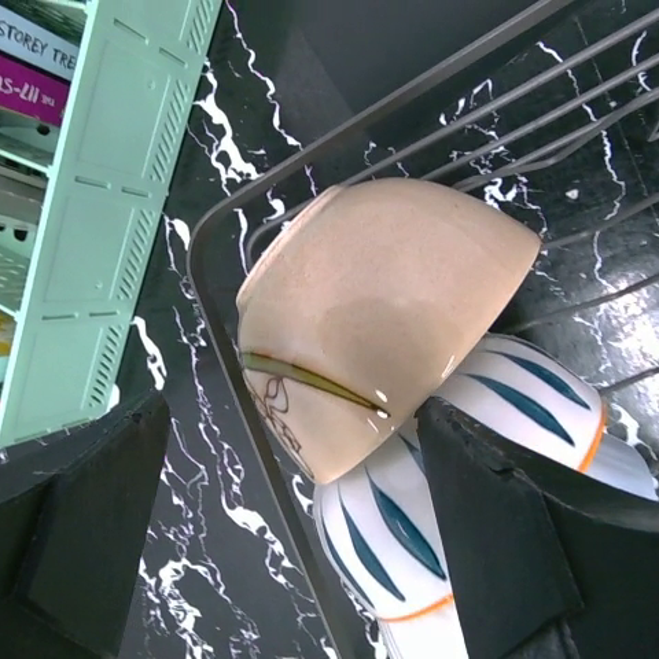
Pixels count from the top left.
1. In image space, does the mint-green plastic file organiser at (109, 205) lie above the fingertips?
yes
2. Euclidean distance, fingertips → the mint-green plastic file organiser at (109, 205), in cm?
21.5
